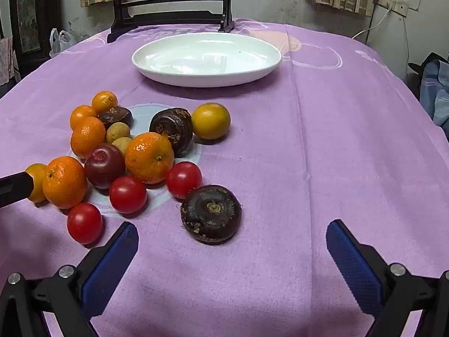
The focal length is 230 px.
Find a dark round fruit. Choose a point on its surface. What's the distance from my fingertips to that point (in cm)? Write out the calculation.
Where the fingertips would meet: at (235, 221), depth ≈ 12.9 cm
Dark round fruit: at (210, 211), depth ≈ 15.0 cm
Forward = object depth - fingertip depth = 15.0 - 12.9 = 2.1 cm
Right of the fingertips ≈ -1.7 cm
Down from the fingertips ≈ -0.1 cm
Distance = √(forward² + right² + down²) = √(2.1² + (-1.7)² + (-0.1)²) = 2.7 cm
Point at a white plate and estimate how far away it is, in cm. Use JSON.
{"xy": [210, 58], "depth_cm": 38.4}
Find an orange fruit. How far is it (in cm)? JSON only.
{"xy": [149, 153], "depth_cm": 16.9}
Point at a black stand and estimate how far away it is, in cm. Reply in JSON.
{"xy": [123, 24], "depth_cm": 54.5}
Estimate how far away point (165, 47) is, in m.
0.397
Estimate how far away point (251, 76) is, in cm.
28.4
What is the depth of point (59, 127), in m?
0.237
